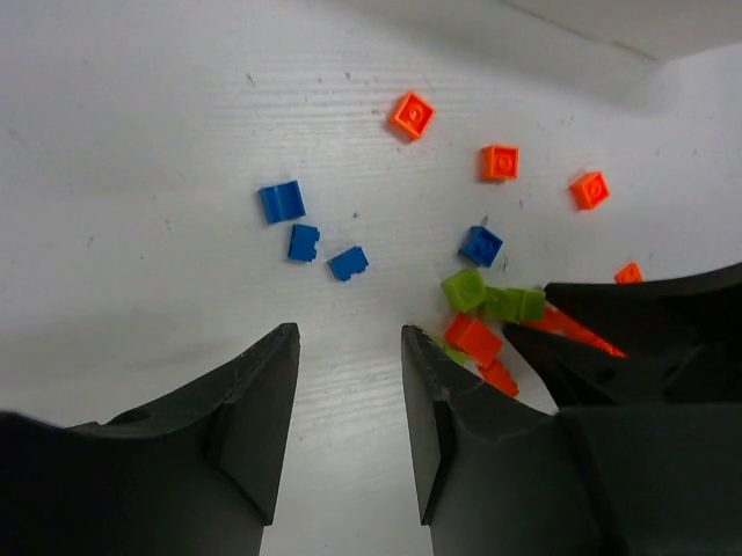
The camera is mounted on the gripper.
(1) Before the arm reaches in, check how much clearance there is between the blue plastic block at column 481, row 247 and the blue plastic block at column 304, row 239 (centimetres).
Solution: Roughly 7 cm
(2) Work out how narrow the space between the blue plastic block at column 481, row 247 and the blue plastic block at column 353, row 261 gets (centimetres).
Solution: Roughly 5 cm
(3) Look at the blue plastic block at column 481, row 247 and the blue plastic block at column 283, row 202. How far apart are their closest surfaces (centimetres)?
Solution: Roughly 8 cm
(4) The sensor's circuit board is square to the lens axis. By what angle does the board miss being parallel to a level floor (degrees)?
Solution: Roughly 20 degrees
